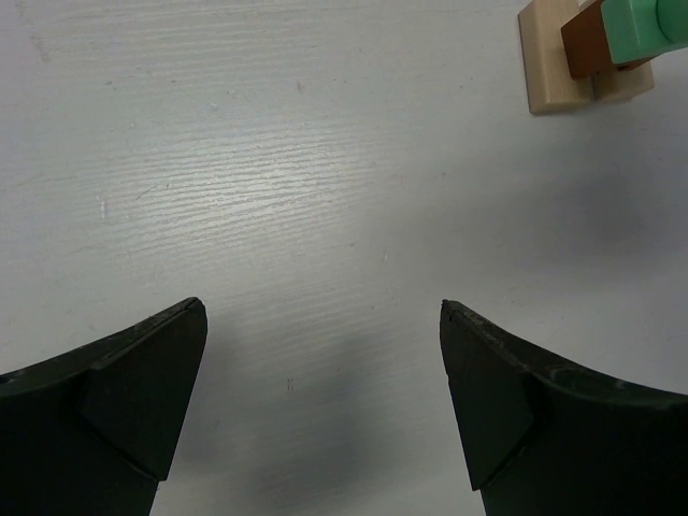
Input: Does the small pale tan block at x=555, y=91 lie closer than 410 mm to the tips of the claw? (Y/N)
Output: Y
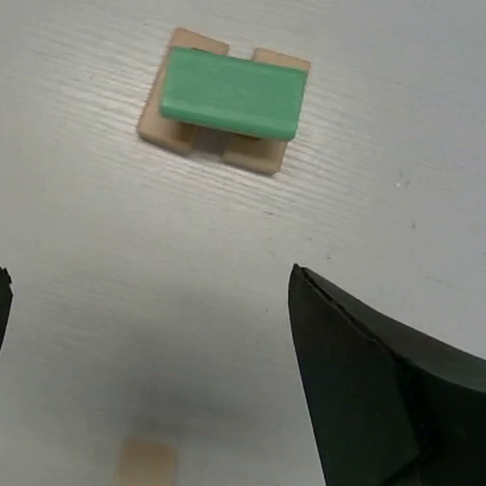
Input: Does the mint green block at x=247, y=97 lie closer than 200 mm to the tips of the claw? (Y/N)
Output: Y
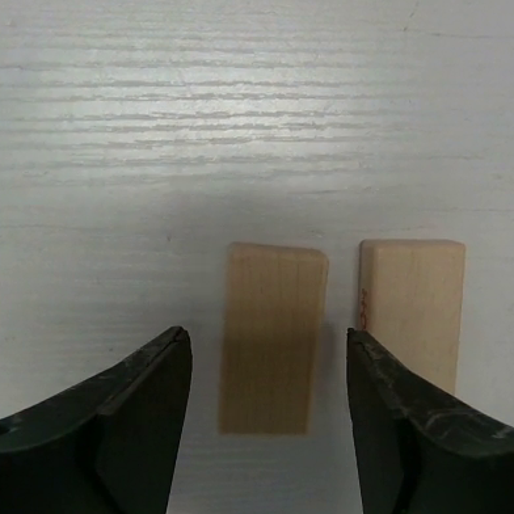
Input: Does the brown block at x=276, y=283 lie closer than 40 mm to the tips of the claw? (Y/N)
Output: Y
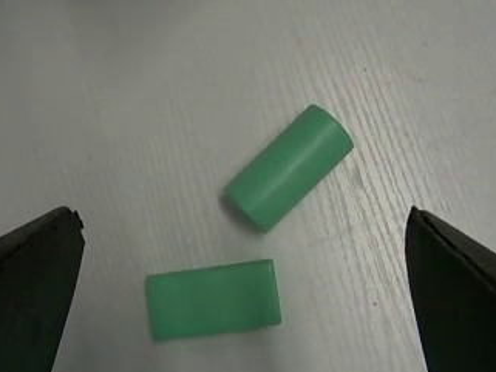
Input: Does the green cylinder at x=314, y=144 lie closer than 100 mm to the tips of the claw? (Y/N)
Output: N
